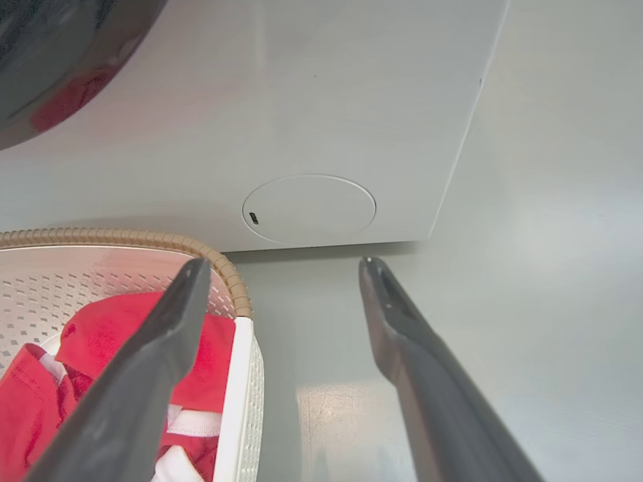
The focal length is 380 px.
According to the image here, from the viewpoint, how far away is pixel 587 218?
38.8 centimetres

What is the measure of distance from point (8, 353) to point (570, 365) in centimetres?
49.8

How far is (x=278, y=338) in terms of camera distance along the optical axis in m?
0.360

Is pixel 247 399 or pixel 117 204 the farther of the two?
pixel 117 204

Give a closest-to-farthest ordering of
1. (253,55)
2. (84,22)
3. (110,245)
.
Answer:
(84,22)
(253,55)
(110,245)

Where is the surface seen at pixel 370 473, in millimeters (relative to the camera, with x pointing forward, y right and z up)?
(289, 38, -183)

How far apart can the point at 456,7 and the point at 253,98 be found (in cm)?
11.1

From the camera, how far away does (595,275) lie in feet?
1.164

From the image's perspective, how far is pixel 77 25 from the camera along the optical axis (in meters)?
0.150

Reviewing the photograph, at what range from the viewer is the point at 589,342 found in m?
0.323

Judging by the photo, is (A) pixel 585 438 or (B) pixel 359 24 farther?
(A) pixel 585 438

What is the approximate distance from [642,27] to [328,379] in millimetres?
639

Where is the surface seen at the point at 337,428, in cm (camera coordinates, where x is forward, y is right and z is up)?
(31.1, 1.3, -15.8)

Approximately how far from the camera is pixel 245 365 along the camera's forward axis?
0.671 feet

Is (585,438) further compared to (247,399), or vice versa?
(585,438)

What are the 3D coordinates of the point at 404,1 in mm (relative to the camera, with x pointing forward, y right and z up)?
(181, 38, 111)

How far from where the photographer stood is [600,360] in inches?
12.38

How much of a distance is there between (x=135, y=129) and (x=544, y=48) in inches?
21.80

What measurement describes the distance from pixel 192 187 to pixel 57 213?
0.400ft

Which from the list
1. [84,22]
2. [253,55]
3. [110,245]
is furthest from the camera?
[110,245]

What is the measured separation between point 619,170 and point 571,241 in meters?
0.112

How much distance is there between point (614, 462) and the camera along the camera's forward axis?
0.900 ft

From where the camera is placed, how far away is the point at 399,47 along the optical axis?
199 millimetres
